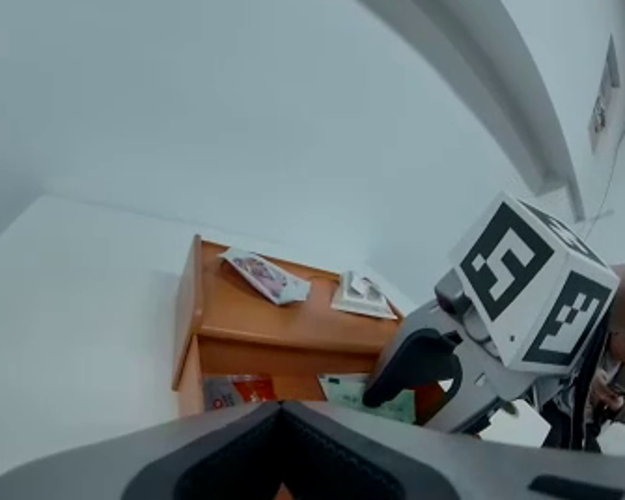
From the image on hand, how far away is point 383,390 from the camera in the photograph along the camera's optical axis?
0.767ft

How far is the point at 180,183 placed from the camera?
1.597 feet

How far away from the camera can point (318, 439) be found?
0.076m

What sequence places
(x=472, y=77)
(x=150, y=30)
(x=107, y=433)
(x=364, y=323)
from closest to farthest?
(x=107, y=433) < (x=364, y=323) < (x=150, y=30) < (x=472, y=77)

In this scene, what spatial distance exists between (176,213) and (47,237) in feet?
0.825

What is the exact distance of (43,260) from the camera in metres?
0.238

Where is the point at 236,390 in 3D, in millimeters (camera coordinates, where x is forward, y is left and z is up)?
(209, 61, -116)

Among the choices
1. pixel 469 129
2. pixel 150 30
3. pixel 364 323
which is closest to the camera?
pixel 364 323

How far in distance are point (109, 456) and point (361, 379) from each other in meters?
0.273

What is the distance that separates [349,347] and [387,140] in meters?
0.583

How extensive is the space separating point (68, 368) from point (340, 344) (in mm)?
228

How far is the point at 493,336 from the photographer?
13.6 cm

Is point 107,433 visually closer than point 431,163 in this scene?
Yes

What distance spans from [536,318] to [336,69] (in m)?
0.592

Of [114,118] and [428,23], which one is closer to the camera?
[114,118]

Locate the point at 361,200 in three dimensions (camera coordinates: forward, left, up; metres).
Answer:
(0.722, -0.125, 0.127)

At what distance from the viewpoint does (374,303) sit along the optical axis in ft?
1.027

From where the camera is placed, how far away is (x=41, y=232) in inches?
10.83

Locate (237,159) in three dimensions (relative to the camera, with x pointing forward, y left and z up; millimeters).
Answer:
(524, 142, 178)

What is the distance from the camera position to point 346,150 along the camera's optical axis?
63.5cm

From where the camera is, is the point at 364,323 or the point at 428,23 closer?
the point at 364,323

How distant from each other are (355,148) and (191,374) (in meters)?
0.606

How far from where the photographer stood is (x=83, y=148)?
37.2 centimetres
